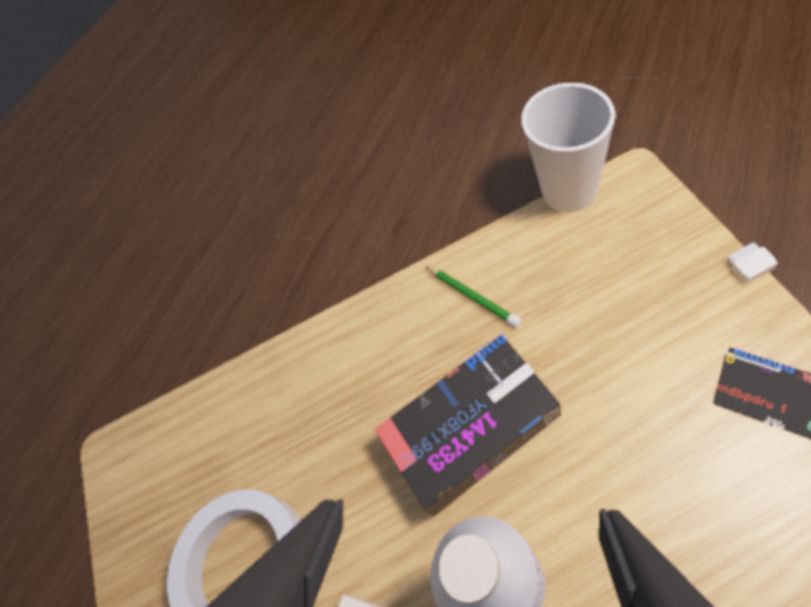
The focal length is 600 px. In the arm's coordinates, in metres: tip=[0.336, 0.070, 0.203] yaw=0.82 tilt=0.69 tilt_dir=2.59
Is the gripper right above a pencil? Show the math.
Pencil: at (477, 296)
Spot straight below the gripper: (528, 570)
Gap right in the image ≈ -0.051 m
Gap up in the image ≈ 0.231 m
Image right, in the arm's axes = (cos(yaw), sin(yaw)) = (cos(0.82), sin(0.82)) = (0.682, 0.731)
Image up, in the arm's axes = (-sin(yaw), cos(yaw)) = (-0.731, 0.682)
Move = gap right * image right + gap up * image up = -0.051 * (0.682, 0.731) + 0.231 * (-0.731, 0.682) = (-0.204, 0.120) m
New position = tip + move = (0.336, 0.070) + (-0.204, 0.120) = (0.132, 0.190) m
Length of the move = sqrt((-0.204)^2 + 0.120^2) = 0.237 m
Lined up (within 0.02 m)? 0.237 >= 0.02, so no
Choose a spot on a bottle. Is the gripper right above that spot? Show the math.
Bottle: at (480, 576)
Spot straight below the gripper: (528, 570)
Gap right in the image ≈ -0.021 m
Gap up in the image ≈ -0.006 m
Image right, in the arm's axes = (cos(yaw), sin(yaw)) = (cos(0.82), sin(0.82)) = (0.682, 0.731)
Image up, in the arm's axes = (-sin(yaw), cos(yaw)) = (-0.731, 0.682)
Move = gap right * image right + gap up * image up = -0.021 * (0.682, 0.731) + (-0.006) * (-0.731, 0.682) = (-0.010, -0.019) m
New position = tip + move = (0.336, 0.070) + (-0.010, -0.019) = (0.326, 0.051) m
Length of the move = sqrt((-0.010)^2 + (-0.019)^2) = 0.021 m
Lined up (within 0.02 m)? 0.021 >= 0.02, so no
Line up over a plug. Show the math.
Plug: at (751, 263)
Spot straight below the gripper: (528, 570)
Gap right in the image ≈ 0.195 m
Gap up in the image ≈ 0.250 m
Image right, in the arm's axes = (cos(yaw), sin(yaw)) = (cos(0.82), sin(0.82)) = (0.682, 0.731)
Image up, in the arm's axes = (-sin(yaw), cos(yaw)) = (-0.731, 0.682)
Move = gap right * image right + gap up * image up = 0.195 * (0.682, 0.731) + 0.250 * (-0.731, 0.682) = (-0.050, 0.313) m
New position = tip + move = (0.336, 0.070) + (-0.050, 0.313) = (0.286, 0.383) m
Length of the move = sqrt((-0.050)^2 + 0.313^2) = 0.317 m
Lined up to begin with (within 0.02 m)? 0.317 >= 0.02, so no
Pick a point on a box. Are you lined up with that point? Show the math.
Box: at (467, 423)
Spot straight below the gripper: (528, 570)
Gap right in the image ≈ -0.052 m
Gap up in the image ≈ 0.106 m
Image right, in the arm's axes = (cos(yaw), sin(yaw)) = (cos(0.82), sin(0.82)) = (0.682, 0.731)
Image up, in the arm's axes = (-sin(yaw), cos(yaw)) = (-0.731, 0.682)
Move = gap right * image right + gap up * image up = -0.052 * (0.682, 0.731) + 0.106 * (-0.731, 0.682) = (-0.113, 0.034) m
New position = tip + move = (0.336, 0.070) + (-0.113, 0.034) = (0.223, 0.104) m
Length of the move = sqrt((-0.113)^2 + 0.034^2) = 0.118 m
Lined up (within 0.02 m)? 0.118 >= 0.02, so no
